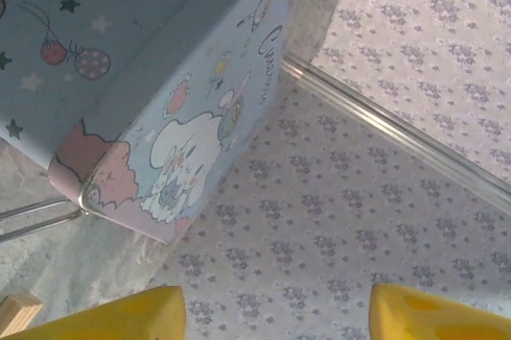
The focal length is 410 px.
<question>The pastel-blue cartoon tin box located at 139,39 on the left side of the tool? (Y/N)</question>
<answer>Y</answer>
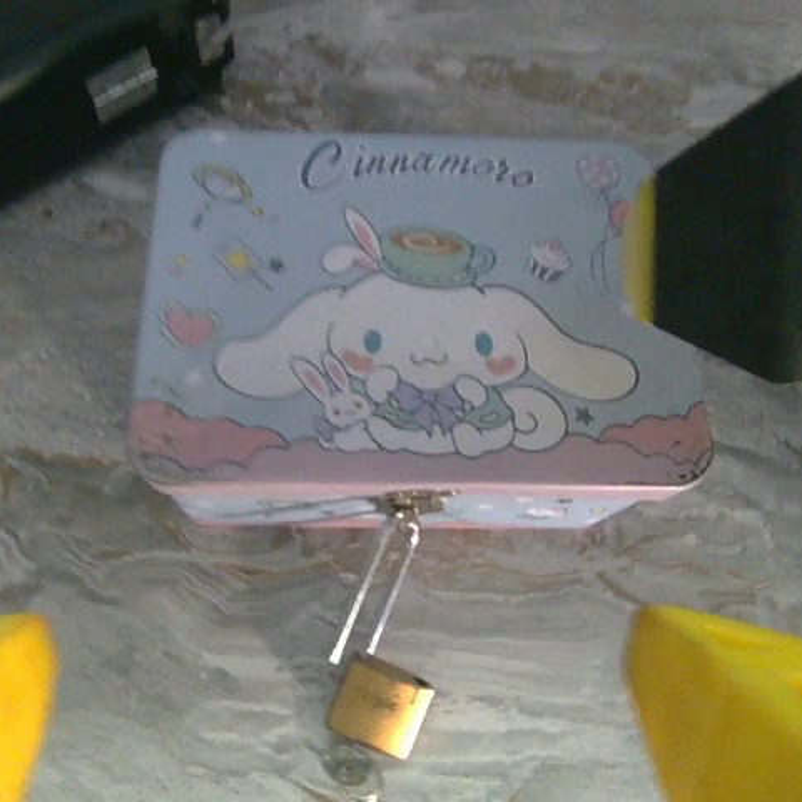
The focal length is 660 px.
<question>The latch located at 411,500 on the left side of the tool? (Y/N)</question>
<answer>N</answer>
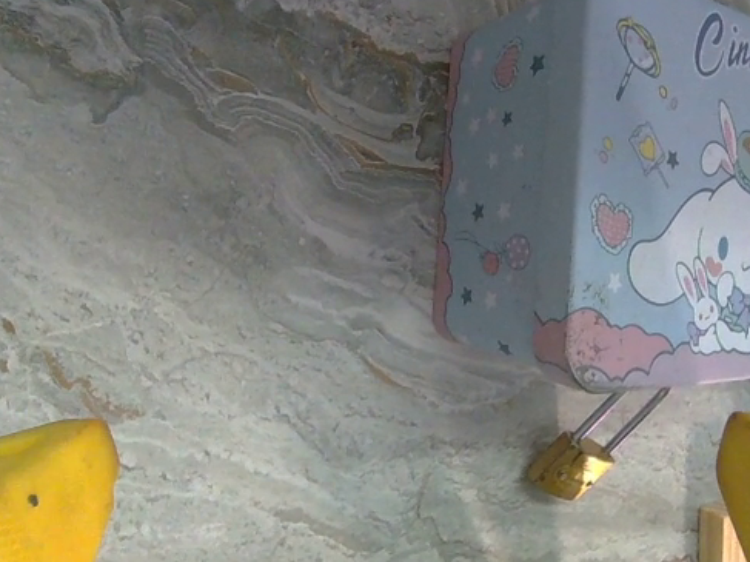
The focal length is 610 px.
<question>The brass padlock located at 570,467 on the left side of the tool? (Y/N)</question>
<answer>N</answer>
